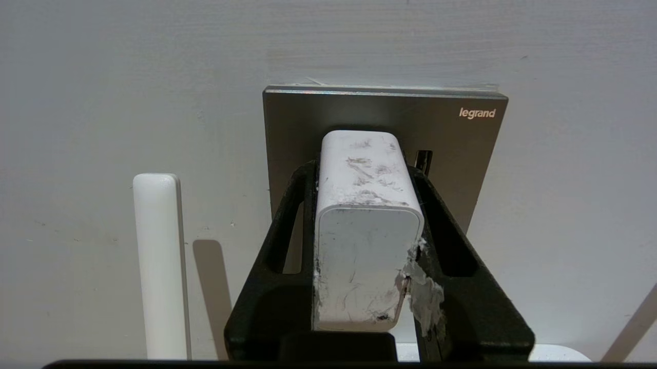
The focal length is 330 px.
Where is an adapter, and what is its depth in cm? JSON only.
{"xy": [367, 226], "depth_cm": 9.0}
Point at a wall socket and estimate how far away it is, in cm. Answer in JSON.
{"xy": [359, 115], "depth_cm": 11.7}
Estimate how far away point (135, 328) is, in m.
0.18
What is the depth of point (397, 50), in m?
0.12
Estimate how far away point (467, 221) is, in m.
0.14
